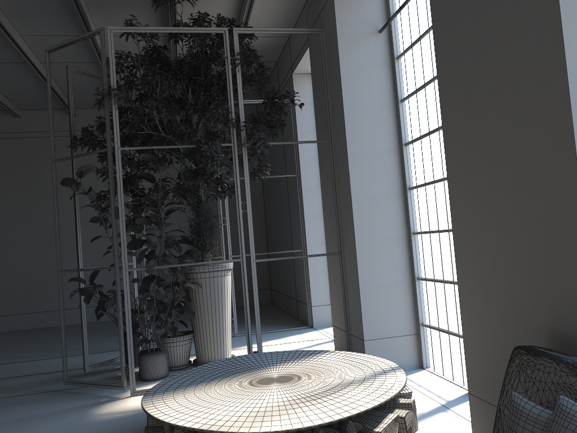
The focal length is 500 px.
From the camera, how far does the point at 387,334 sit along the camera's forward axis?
182 inches

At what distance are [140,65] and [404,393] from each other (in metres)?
4.08

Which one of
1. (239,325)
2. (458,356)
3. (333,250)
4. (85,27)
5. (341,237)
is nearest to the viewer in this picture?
(458,356)

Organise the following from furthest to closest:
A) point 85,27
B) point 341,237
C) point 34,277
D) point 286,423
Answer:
1. point 34,277
2. point 85,27
3. point 341,237
4. point 286,423

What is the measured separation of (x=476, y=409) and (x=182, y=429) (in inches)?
64.3

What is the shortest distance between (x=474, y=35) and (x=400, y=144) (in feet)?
7.19

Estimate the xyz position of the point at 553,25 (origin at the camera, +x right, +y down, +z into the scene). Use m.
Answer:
(1.09, -0.79, 2.06)

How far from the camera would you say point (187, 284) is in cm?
516

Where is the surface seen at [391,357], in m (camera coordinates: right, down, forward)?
(0.95, 1.30, 4.61)

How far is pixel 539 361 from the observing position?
202 cm

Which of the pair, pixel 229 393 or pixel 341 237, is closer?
pixel 229 393

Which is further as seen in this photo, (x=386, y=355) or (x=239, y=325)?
(x=239, y=325)

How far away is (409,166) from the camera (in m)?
4.69

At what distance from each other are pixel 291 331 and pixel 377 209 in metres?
3.07

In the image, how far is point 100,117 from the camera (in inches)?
211

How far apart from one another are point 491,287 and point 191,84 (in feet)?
12.8

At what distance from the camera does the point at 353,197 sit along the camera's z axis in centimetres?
465

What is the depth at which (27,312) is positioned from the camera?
971 cm

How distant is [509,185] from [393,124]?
2.49m

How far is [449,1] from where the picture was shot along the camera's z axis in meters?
2.80

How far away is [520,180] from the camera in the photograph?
2.32 meters

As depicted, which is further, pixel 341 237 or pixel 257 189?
pixel 257 189

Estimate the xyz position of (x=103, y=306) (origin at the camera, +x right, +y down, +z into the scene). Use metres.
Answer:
(-1.95, 0.96, 5.28)
